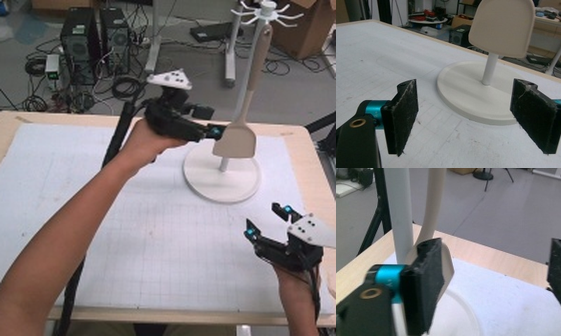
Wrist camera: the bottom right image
<question>Let me know the depth of pixel (558, 324). Use a full sentence.</question>
<answer>The distance from the camera to pixel (558, 324) is 36 cm.</answer>
<question>Is pixel (347, 252) or is pixel (342, 195) the farther one from the camera? Use a full sentence.</question>
<answer>Measured from the camera, the farther of pixel (347, 252) and pixel (342, 195) is pixel (342, 195).</answer>
<question>Looking at this photo, is pixel (467, 263) farther from the camera than pixel (348, 203)? Reply YES or NO.</question>
<answer>NO.</answer>
